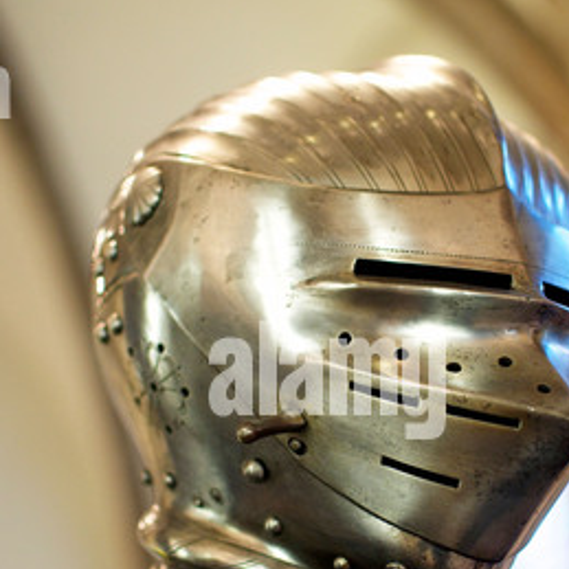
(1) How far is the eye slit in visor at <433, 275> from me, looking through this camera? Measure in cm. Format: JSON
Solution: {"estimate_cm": 85.3}
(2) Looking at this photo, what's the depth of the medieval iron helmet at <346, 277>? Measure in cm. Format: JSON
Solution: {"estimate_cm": 84.6}
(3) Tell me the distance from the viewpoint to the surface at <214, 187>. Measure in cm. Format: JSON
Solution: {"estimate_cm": 88.0}
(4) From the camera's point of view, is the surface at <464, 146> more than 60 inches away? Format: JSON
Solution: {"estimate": false}
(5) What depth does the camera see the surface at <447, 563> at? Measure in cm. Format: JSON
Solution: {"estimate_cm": 86.1}
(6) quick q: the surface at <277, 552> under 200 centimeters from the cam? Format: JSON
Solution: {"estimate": true}
